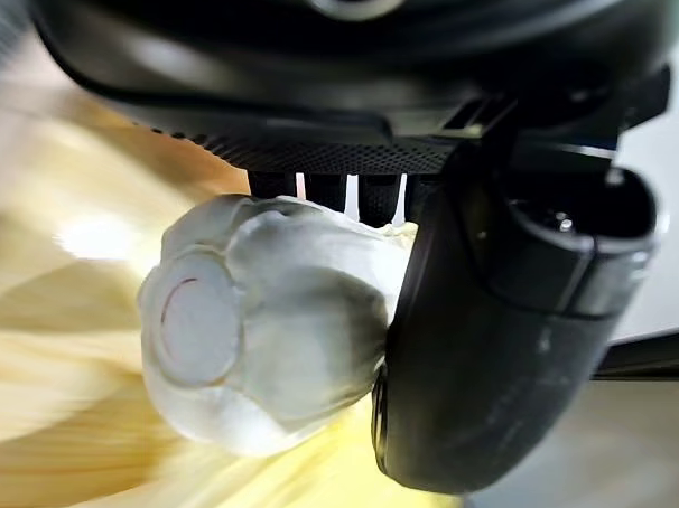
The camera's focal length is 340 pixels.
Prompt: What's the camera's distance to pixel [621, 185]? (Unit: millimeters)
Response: That's 47mm.

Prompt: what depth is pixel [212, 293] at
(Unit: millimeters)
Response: Close to 84mm.

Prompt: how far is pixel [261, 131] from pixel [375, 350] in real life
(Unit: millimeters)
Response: roughly 56mm

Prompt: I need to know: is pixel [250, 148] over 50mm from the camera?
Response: Yes

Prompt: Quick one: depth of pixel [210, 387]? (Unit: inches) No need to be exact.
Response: It's about 3in away.

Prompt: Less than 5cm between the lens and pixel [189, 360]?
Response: No

